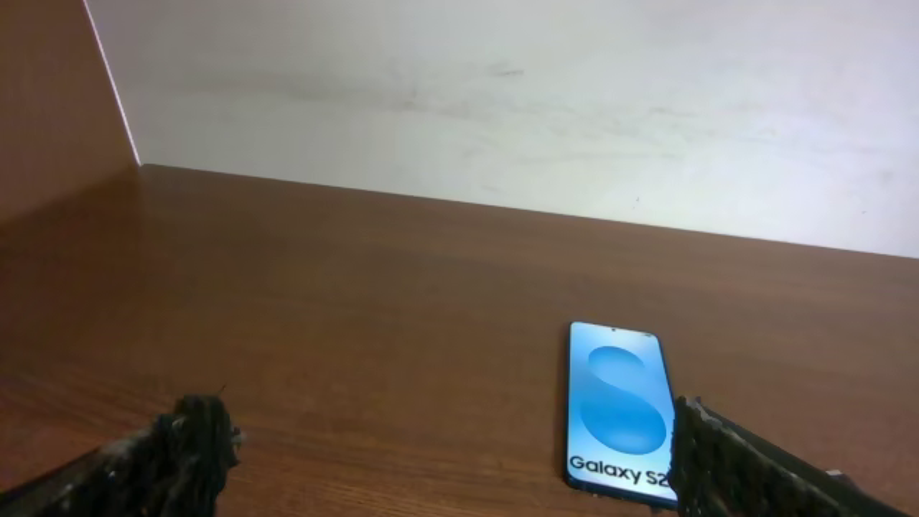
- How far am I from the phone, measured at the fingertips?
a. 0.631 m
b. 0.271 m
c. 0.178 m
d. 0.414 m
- b
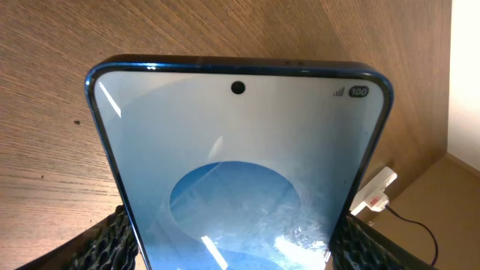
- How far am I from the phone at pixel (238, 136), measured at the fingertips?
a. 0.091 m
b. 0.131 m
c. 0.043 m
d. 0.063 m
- c
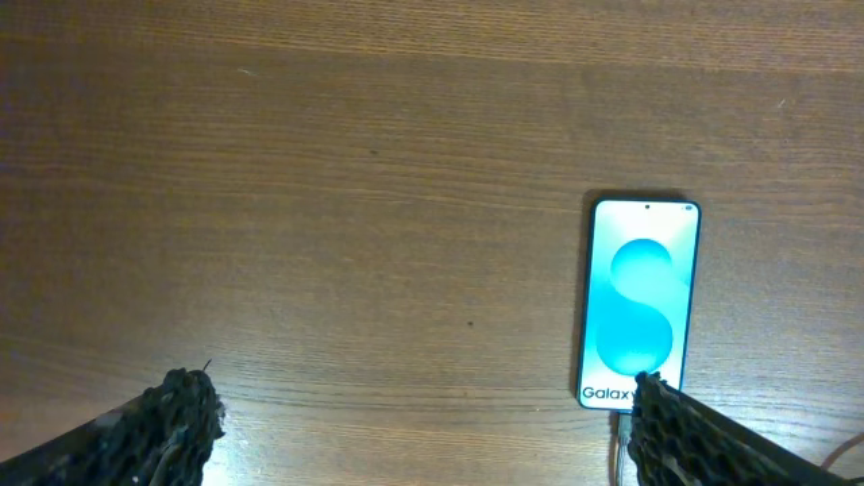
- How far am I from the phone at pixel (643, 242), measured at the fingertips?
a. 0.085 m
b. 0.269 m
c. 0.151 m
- b
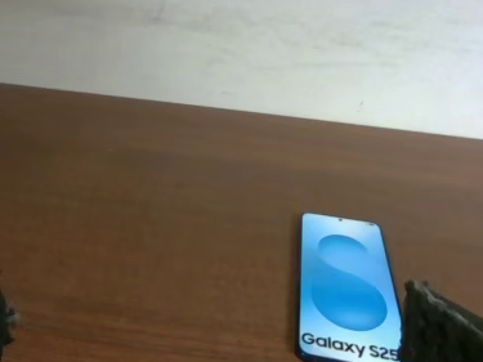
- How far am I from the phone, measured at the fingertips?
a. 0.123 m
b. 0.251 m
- b
